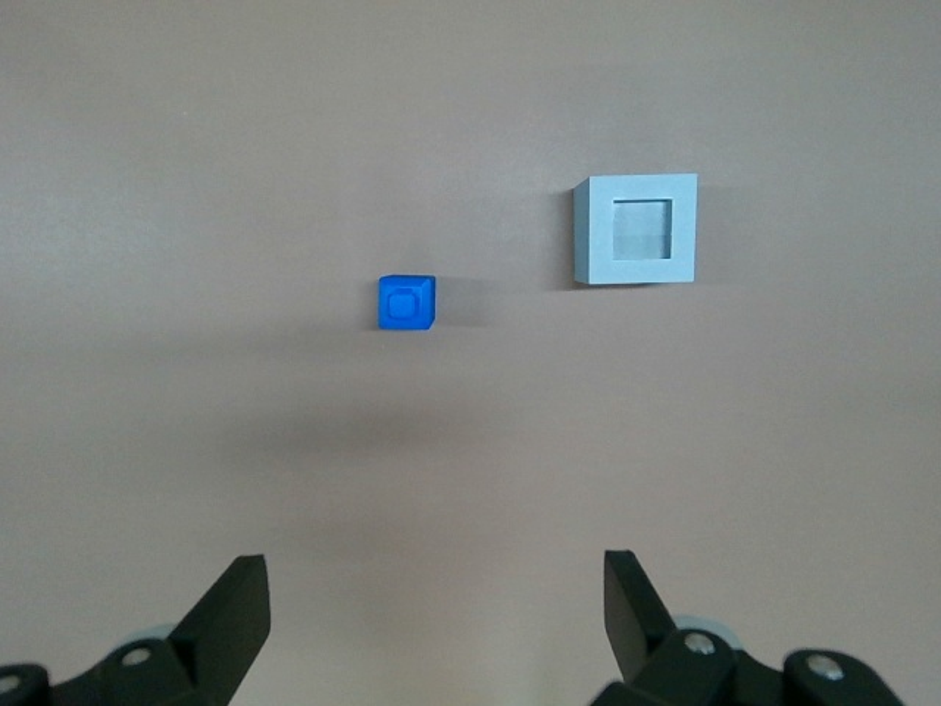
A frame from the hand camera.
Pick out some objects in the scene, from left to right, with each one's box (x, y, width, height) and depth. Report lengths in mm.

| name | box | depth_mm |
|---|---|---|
| blue cube | [378, 275, 57, 56] | 514 |
| light blue square block | [573, 174, 124, 111] | 485 |

